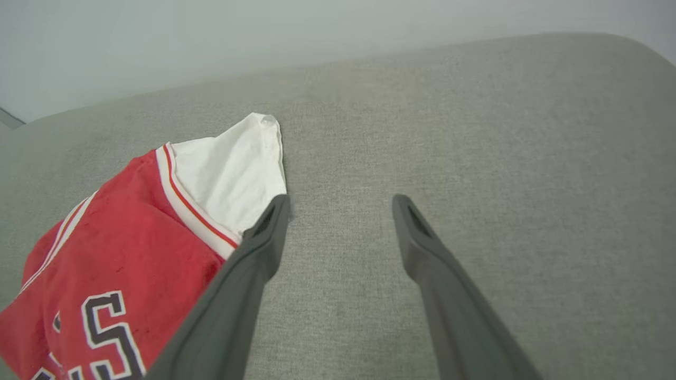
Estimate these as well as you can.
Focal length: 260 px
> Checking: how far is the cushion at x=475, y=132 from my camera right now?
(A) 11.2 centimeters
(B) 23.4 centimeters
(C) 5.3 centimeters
B
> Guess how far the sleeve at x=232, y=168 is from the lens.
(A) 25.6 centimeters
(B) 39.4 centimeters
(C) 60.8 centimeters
A
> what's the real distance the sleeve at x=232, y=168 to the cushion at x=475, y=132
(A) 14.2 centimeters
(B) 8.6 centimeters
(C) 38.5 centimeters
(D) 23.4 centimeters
D
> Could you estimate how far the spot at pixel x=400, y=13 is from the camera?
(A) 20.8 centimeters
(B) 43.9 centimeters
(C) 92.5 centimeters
B
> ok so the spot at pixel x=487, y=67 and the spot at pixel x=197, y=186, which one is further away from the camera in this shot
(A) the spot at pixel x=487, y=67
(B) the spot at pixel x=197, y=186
A
